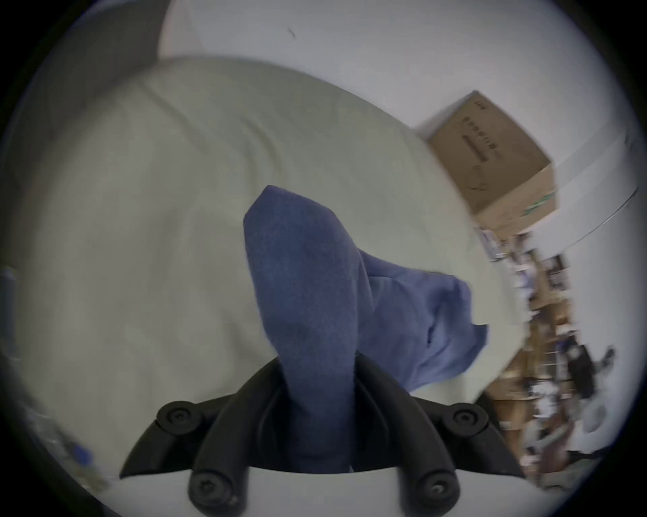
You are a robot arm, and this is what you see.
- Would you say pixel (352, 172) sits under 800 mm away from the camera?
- yes
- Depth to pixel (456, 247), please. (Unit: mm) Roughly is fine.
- 452 mm
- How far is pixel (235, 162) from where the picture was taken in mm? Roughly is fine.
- 240 mm
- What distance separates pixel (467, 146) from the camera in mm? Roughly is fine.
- 678 mm
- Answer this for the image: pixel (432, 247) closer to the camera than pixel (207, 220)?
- no
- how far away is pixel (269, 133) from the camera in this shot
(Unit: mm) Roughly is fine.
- 299 mm
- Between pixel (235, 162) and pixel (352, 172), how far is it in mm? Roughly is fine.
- 222 mm
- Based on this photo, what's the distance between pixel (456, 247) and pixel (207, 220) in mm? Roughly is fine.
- 569 mm
